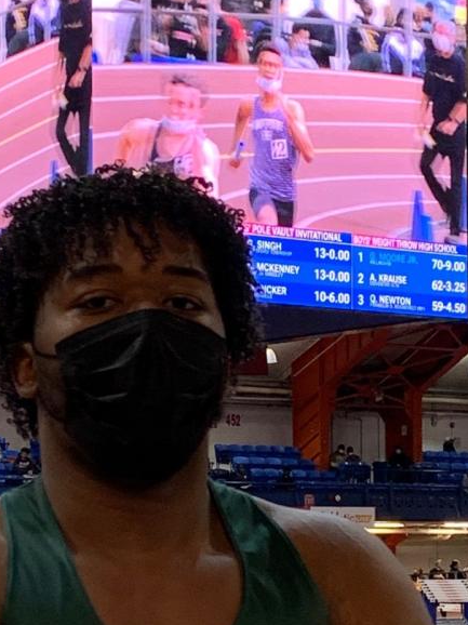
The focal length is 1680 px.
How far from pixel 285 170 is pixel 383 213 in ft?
4.28

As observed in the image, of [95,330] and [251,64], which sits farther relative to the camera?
[251,64]

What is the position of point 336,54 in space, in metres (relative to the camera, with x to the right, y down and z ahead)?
(1.12, -2.79, 18.52)

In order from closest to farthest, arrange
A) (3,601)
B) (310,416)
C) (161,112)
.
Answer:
(3,601) < (161,112) < (310,416)

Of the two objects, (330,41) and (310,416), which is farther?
(310,416)

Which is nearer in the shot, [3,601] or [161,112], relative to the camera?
[3,601]

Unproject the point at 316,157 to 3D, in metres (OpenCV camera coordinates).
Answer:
(0.88, -1.65, 18.12)

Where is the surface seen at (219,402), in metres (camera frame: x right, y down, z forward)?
(-0.02, 0.10, 1.89)

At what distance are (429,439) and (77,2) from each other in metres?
29.5

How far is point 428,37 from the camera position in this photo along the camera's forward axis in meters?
19.2

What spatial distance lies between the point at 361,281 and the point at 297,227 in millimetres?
1026

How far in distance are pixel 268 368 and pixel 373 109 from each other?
22.9 meters

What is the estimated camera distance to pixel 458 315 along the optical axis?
19.3m

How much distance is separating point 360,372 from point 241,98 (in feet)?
85.3

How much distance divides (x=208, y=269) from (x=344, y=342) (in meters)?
39.2

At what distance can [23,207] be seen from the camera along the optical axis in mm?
2024

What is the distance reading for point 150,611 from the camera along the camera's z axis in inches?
68.6

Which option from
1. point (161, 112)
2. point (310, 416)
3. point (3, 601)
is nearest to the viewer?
point (3, 601)

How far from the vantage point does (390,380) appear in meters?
43.6

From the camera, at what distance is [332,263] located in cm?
1818

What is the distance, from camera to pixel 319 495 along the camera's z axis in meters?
35.7

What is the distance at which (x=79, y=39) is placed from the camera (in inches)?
689

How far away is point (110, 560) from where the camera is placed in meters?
1.78
